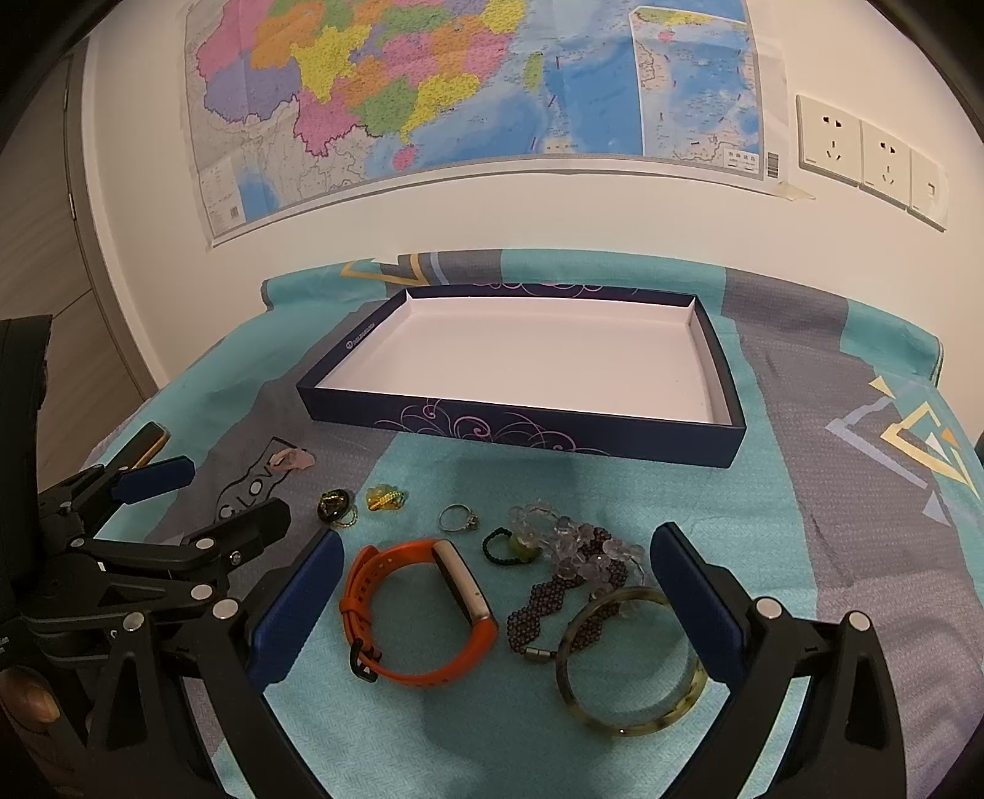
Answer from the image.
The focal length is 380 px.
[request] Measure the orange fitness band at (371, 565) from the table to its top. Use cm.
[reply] 2.2
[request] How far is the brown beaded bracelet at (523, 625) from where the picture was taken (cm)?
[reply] 14.2
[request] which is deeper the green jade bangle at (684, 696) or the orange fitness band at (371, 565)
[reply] orange fitness band
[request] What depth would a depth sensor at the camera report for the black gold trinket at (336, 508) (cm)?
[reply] 19.7
